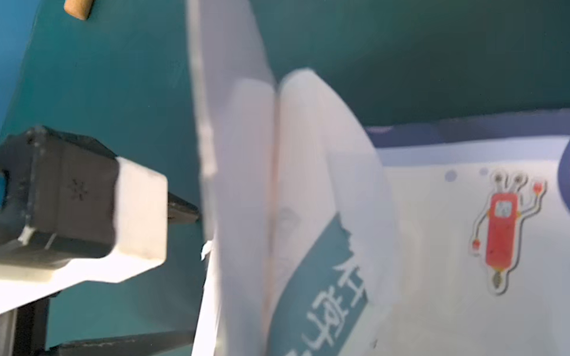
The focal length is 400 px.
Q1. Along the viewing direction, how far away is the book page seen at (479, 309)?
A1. About 15 cm.

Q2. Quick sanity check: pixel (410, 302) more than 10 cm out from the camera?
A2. Yep.

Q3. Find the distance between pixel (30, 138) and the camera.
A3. About 13 cm.

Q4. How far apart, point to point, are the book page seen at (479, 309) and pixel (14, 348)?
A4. About 19 cm.

